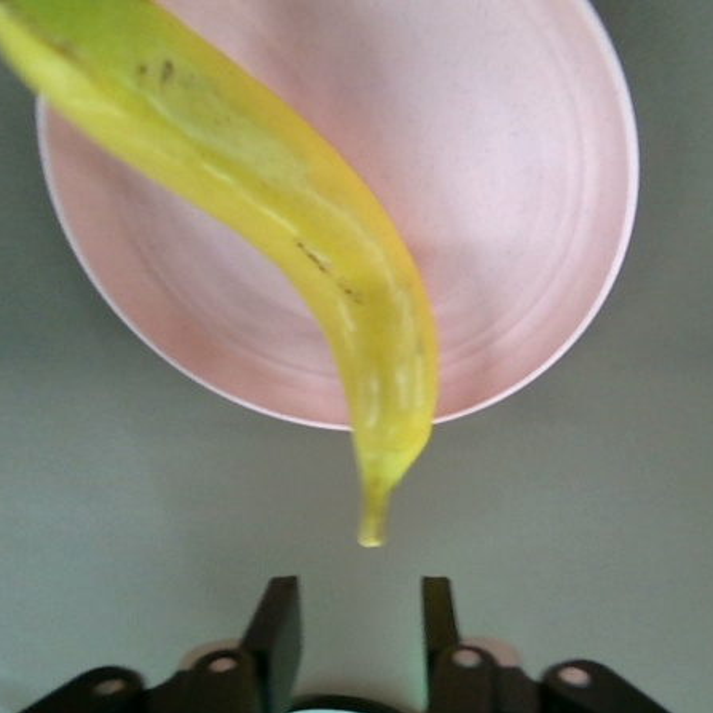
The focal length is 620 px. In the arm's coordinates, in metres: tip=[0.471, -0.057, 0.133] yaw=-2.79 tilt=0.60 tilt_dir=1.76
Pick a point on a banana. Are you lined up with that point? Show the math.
Banana: pixel (120, 67)
Spot straight below the gripper: (386, 441)
Error right in the picture ≈ -0.067 m
Error up in the picture ≈ 0.113 m
Picture right, in the arm's axes = (cos(yaw), sin(yaw)) = (cos(-2.79), sin(-2.79)) = (-0.939, -0.344)
Picture up, in the arm's axes = (-sin(yaw), cos(yaw)) = (0.344, -0.939)
Move = error right × picture right + error up × picture up = -0.067 × (-0.939, -0.344) + 0.113 × (0.344, -0.939) = (0.102, -0.083) m
Goal = tip + move = (0.471, -0.057) + (0.102, -0.083) = (0.573, -0.140) m
Distance to move = √(0.102² + (-0.083)²) = 0.132 m
Lined up (within 0.02 m)? 0.132 ≥ 0.02, so no
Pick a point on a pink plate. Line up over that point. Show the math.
Pink plate: pixel (482, 112)
Spot straight below the gripper: (386, 441)
Error right in the picture ≈ 0.026 m
Error up in the picture ≈ 0.088 m
Picture right, in the arm's axes = (cos(yaw), sin(yaw)) = (cos(-2.79), sin(-2.79)) = (-0.939, -0.344)
Picture up, in the arm's axes = (-sin(yaw), cos(yaw)) = (0.344, -0.939)
Move = error right × picture right + error up × picture up = 0.026 × (-0.939, -0.344) + 0.088 × (0.344, -0.939) = (0.006, -0.092) m
Goal = tip + move = (0.471, -0.057) + (0.006, -0.092) = (0.477, -0.149) m
Distance to move = √(0.006² + (-0.092)²) = 0.092 m
Lined up to begin with (within 0.02 m)? 0.092 ≥ 0.02, so no
